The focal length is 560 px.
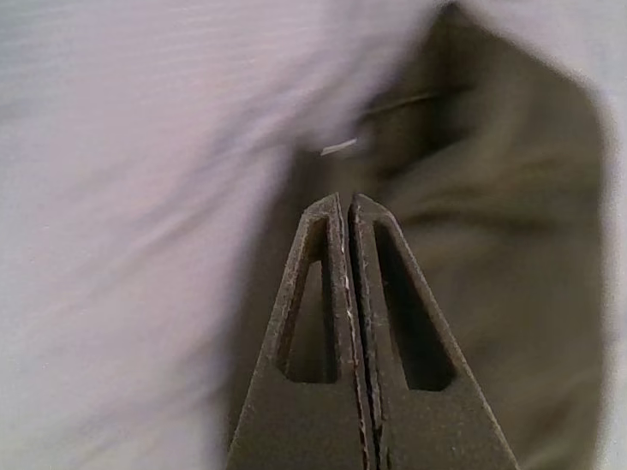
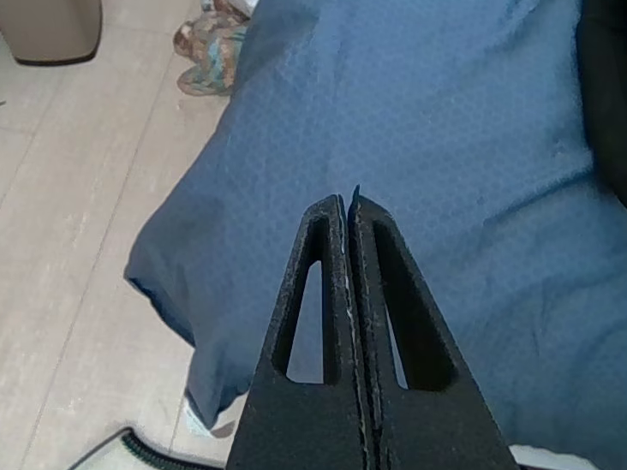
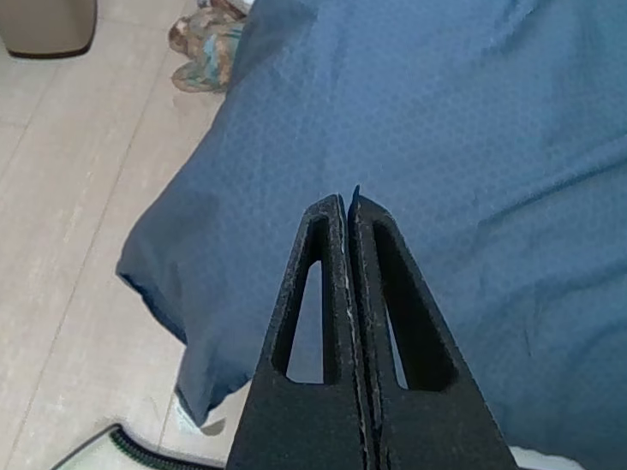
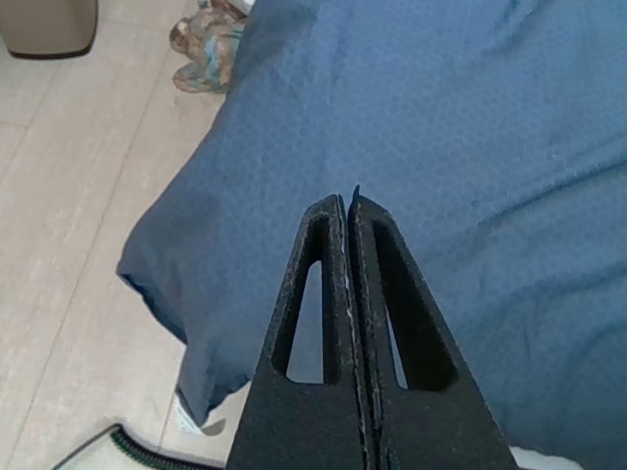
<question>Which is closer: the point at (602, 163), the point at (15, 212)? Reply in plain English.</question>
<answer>Should be the point at (602, 163).</answer>
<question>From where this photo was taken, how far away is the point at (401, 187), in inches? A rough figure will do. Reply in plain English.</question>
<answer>I'd say 13 inches.</answer>
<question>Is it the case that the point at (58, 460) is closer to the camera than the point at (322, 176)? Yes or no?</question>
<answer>No.</answer>
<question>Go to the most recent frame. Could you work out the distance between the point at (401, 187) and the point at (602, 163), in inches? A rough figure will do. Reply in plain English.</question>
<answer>Just about 5 inches.</answer>
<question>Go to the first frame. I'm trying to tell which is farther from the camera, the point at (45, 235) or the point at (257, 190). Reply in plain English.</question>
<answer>The point at (257, 190) is further away.</answer>
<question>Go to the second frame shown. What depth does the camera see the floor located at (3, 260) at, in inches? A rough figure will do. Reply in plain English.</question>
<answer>The camera is 29 inches from the floor located at (3, 260).</answer>
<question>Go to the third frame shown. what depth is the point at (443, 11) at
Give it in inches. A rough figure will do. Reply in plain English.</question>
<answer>Roughly 15 inches.</answer>
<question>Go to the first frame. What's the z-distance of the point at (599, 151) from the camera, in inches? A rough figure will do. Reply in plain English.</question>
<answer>Close to 16 inches.</answer>
